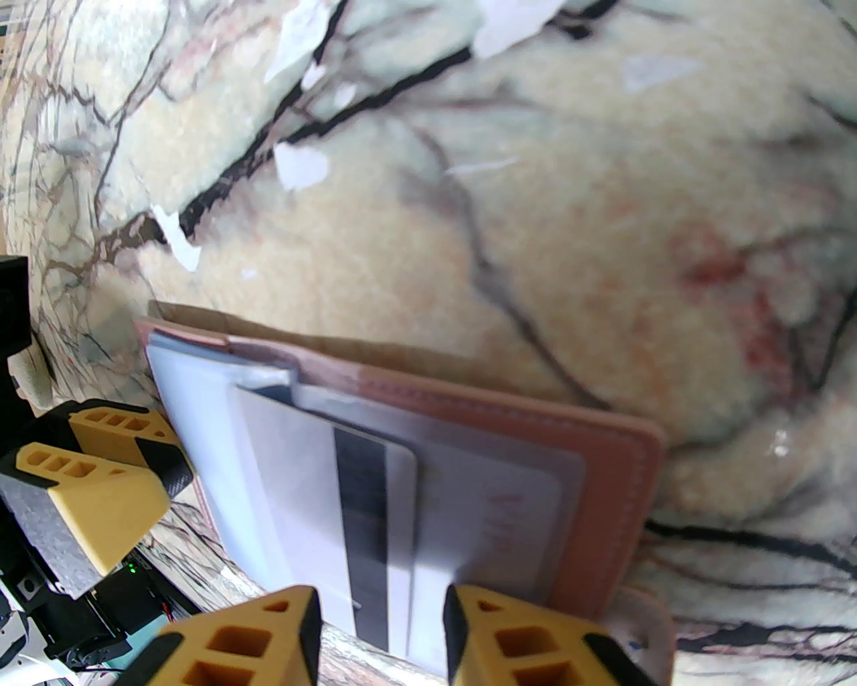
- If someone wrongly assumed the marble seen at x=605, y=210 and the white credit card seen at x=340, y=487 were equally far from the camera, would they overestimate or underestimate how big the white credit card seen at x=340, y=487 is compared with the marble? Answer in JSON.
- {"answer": "underestimate"}
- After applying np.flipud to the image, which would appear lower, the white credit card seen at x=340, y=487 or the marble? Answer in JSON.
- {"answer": "the marble"}
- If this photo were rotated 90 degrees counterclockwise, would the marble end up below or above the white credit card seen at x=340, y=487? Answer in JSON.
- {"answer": "above"}
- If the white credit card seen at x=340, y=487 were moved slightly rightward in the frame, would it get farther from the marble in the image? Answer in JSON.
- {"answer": "no"}
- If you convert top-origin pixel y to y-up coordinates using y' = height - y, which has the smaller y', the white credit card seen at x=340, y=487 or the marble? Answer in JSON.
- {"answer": "the white credit card"}
